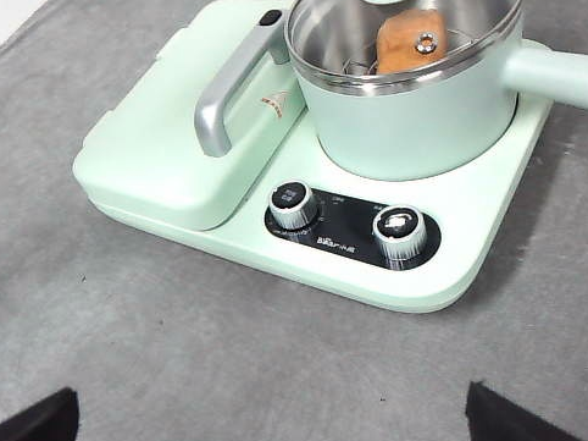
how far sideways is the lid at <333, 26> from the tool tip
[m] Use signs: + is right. 0.043
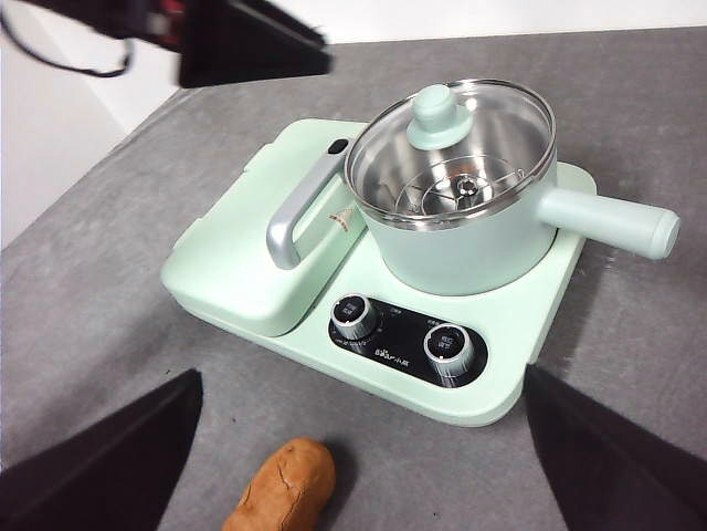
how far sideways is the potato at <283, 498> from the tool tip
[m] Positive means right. -0.055
